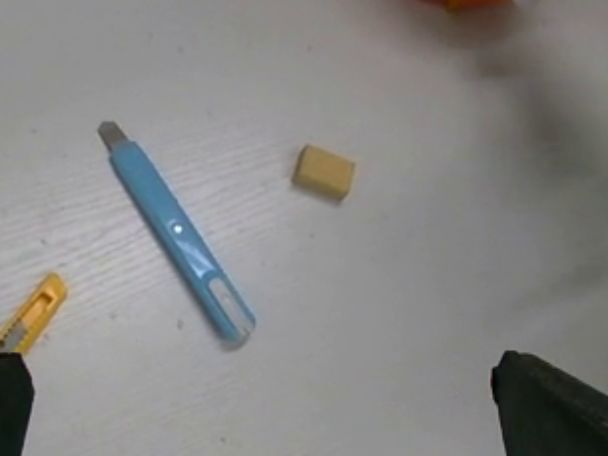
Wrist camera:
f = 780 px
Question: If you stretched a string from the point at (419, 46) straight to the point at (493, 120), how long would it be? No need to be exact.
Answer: Looks like 7 cm.

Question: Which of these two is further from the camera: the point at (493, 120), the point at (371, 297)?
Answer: The farther one is the point at (493, 120).

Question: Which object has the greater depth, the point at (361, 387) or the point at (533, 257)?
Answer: The point at (533, 257) sits farther back.

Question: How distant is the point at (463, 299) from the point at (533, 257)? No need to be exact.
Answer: approx 6 cm

